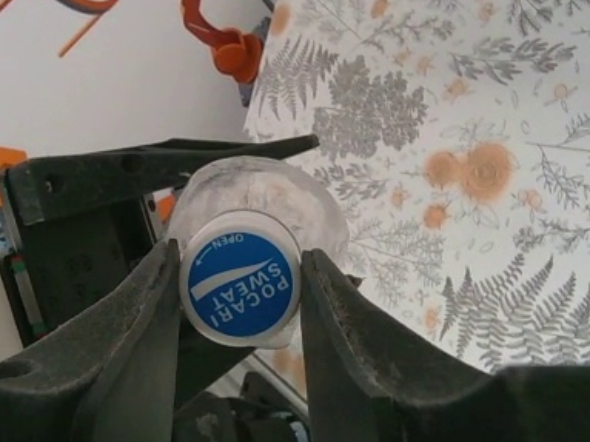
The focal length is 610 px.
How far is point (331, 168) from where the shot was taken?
614 millimetres

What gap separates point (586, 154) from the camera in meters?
0.408

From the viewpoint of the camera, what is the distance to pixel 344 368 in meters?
0.035

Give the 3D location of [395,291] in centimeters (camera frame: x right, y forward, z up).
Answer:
(8.4, 52.7, -5.9)

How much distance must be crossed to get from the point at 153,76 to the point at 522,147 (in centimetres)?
47.4

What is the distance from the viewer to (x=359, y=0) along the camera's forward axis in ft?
2.003

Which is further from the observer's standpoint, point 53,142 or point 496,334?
point 53,142

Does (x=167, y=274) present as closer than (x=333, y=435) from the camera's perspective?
No

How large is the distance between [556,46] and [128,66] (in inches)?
19.34

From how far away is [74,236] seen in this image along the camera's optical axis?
0.227 metres

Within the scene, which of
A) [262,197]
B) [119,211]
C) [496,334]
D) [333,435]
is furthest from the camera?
[496,334]

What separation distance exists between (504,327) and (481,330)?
19 mm

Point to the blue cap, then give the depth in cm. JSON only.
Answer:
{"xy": [241, 284], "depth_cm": 11.6}

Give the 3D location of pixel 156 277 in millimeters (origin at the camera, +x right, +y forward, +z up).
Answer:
(-27, 118, -11)

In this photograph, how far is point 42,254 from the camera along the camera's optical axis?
8.36 inches

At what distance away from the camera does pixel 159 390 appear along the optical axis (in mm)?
41

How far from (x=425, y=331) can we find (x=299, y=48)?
0.356 meters

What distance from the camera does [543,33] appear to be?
1.448 feet
